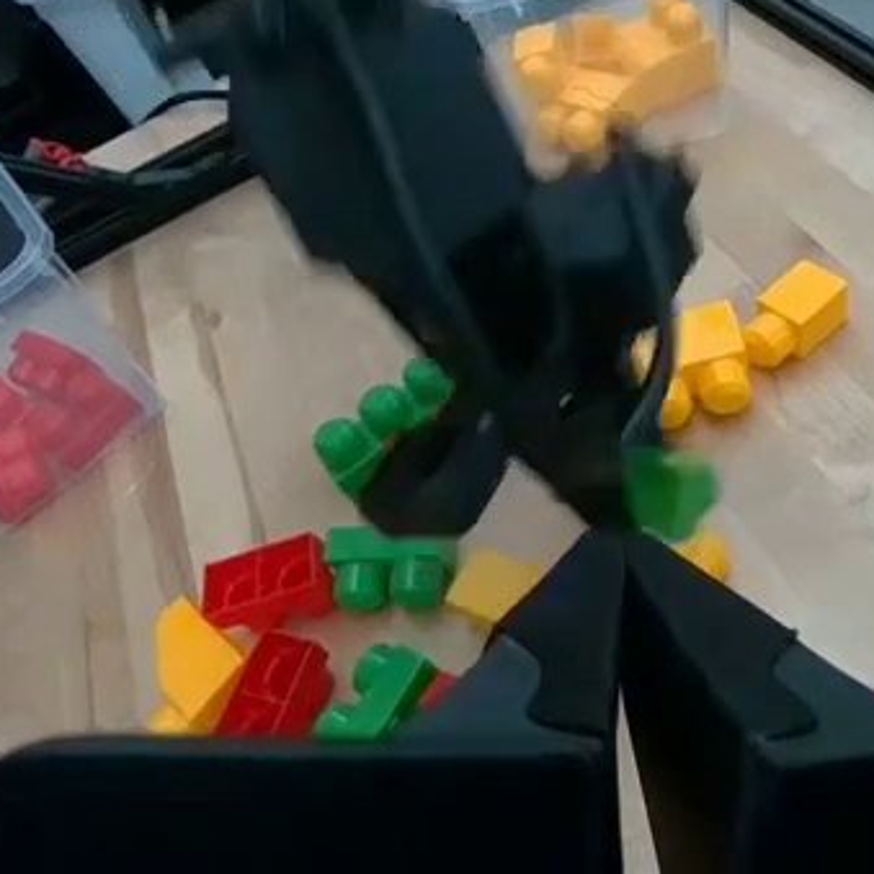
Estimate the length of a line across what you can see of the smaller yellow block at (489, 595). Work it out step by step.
Actual size ~ 3.3 cm
Edges: (477, 620), (508, 558)
Size in pixels = sqrt((508 - 477)**2 + (620 - 558)**2) = 69 px
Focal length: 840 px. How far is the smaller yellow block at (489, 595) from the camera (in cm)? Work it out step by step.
Depth = focal length * actual size / size in pixels = 840 * 3.3 / 69 = 40.2 cm
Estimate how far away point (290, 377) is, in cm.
56.1
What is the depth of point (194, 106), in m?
0.808
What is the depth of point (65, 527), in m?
0.539
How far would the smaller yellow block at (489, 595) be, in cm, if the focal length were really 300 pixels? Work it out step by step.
Depth = focal length * actual size / size in pixels = 300 * 3.3 / 69 = 14.3 cm
